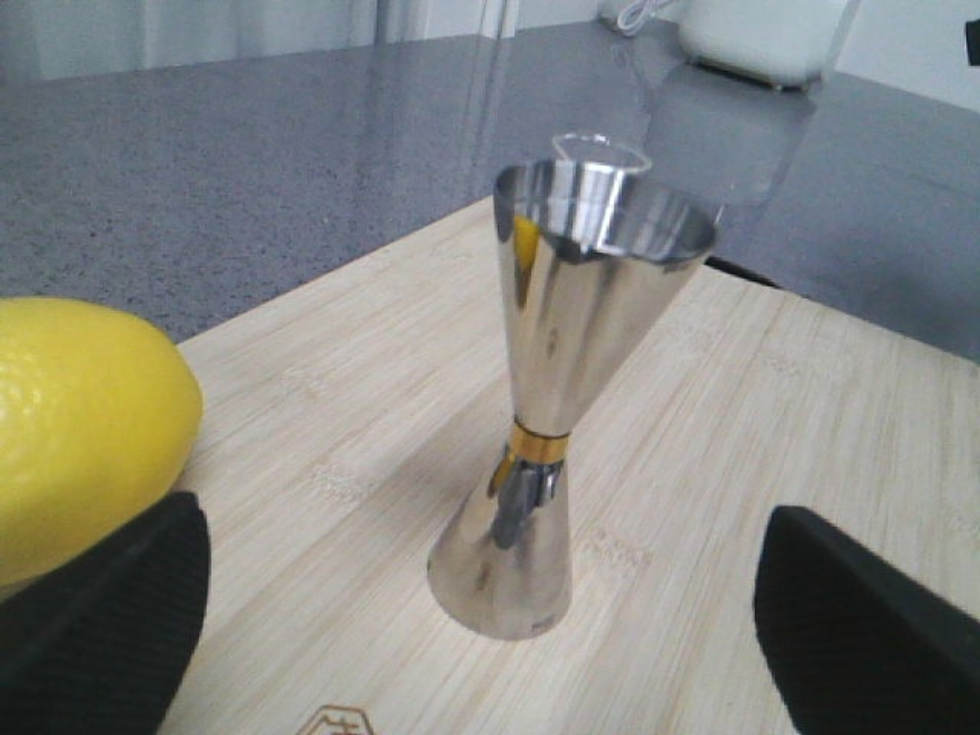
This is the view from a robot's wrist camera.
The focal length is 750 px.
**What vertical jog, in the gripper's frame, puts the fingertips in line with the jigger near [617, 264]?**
Up by 0.035 m.

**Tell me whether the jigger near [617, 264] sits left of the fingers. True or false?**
False.

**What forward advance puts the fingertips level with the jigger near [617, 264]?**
0.039 m.

